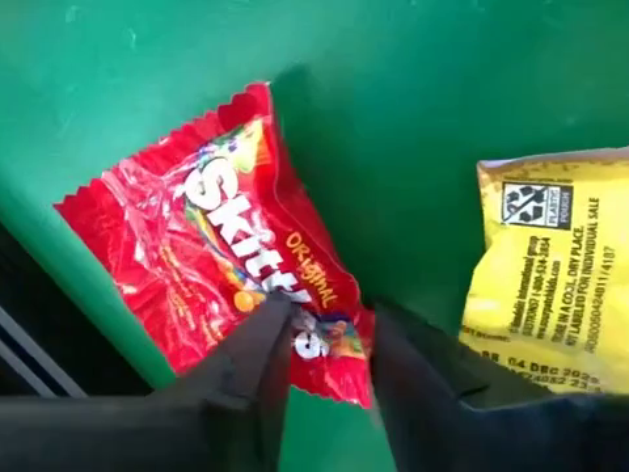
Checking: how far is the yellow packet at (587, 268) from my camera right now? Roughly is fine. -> 84 mm
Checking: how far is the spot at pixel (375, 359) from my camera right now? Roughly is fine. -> 95 mm
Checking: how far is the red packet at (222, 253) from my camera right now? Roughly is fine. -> 92 mm
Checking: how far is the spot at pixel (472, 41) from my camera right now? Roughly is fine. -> 80 mm
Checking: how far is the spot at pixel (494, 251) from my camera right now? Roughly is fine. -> 88 mm
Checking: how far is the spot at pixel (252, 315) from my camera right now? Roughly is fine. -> 89 mm
